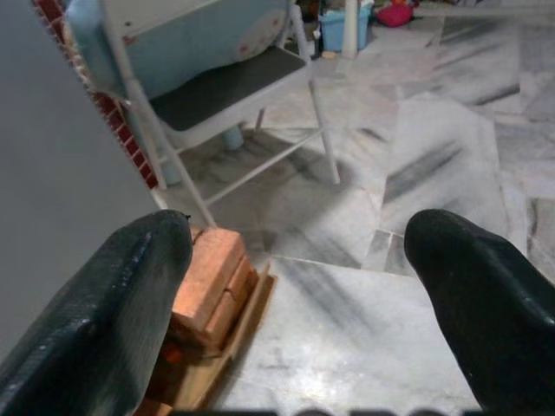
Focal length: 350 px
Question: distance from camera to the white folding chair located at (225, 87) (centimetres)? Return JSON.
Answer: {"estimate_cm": 80.1}

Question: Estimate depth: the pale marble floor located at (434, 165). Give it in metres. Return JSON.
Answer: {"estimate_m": 1.087}

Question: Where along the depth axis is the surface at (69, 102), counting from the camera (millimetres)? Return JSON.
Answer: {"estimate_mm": 445}

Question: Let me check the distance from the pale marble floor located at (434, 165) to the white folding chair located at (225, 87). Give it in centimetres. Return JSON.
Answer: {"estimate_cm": 67.4}

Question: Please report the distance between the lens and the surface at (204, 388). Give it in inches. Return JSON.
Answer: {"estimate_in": 27.5}

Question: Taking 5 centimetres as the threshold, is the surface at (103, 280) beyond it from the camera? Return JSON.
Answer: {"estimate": true}

